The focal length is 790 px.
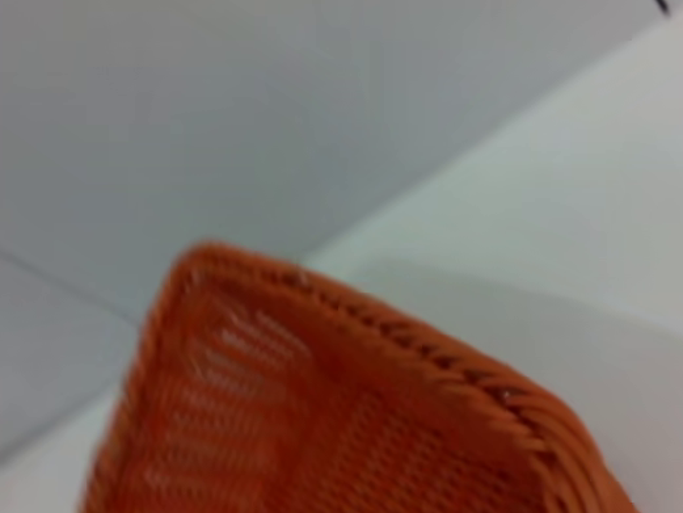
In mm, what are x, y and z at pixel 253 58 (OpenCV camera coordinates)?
(-43, -98, 397)

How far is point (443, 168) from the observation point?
0.460 m

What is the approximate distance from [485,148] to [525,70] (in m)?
0.052

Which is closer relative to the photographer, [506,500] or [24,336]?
[506,500]

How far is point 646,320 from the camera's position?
353 mm

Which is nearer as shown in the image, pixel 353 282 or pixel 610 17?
pixel 610 17

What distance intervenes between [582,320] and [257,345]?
172mm

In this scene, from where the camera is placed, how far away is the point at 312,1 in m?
0.378

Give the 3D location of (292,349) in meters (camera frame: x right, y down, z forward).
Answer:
(-0.027, 0.051, 0.436)

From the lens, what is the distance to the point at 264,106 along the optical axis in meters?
0.417

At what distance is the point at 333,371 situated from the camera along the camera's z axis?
17.17 inches

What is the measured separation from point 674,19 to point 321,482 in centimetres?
29.7

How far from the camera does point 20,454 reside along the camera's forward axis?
0.639 metres

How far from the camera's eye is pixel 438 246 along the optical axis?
0.456 metres

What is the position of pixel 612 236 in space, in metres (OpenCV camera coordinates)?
(0.130, -0.009, 0.383)

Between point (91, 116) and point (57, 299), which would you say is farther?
point (57, 299)

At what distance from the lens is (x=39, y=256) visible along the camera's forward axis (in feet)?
1.570

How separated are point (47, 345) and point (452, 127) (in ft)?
1.014

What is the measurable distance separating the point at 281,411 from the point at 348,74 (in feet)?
0.614

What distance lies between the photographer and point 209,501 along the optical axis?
43.5 centimetres

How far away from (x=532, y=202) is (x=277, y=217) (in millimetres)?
150
